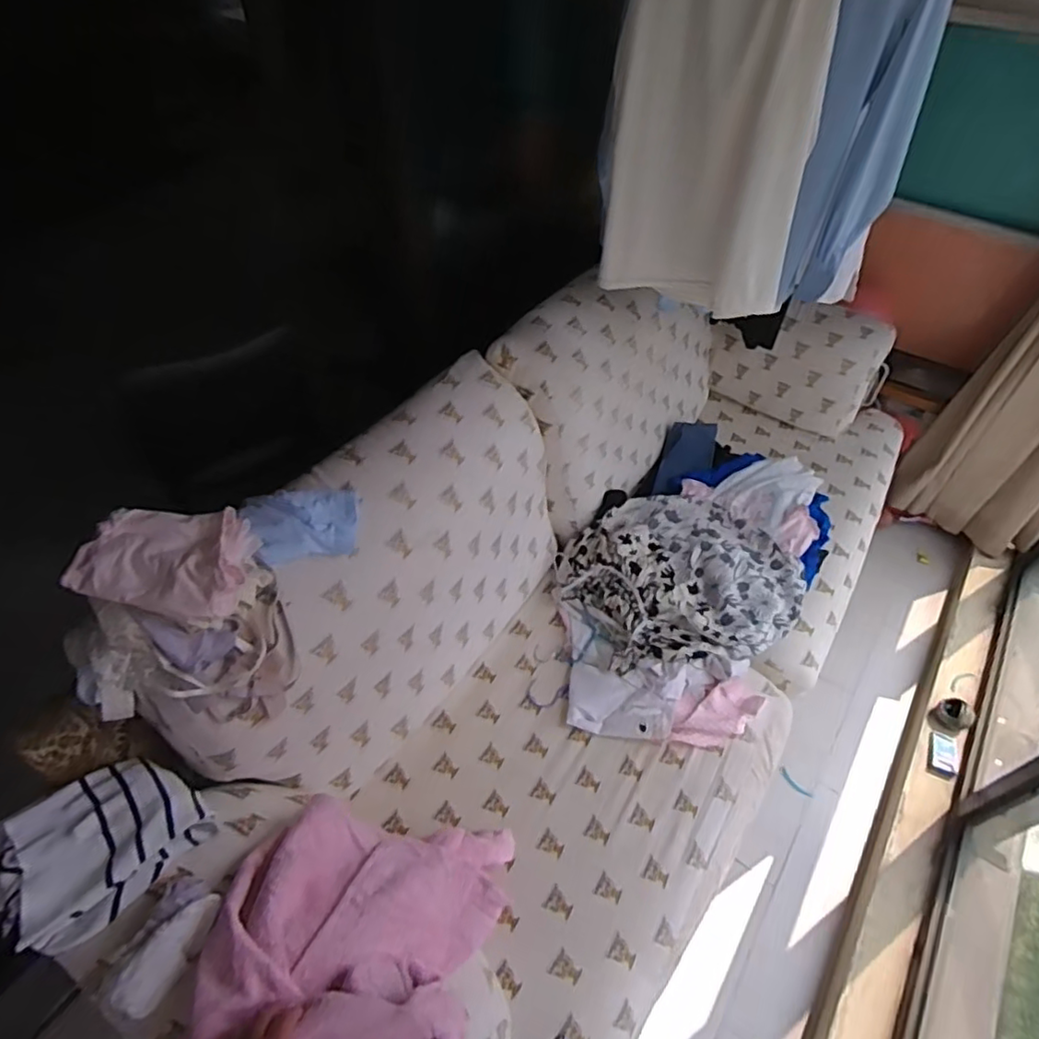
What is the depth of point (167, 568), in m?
0.795
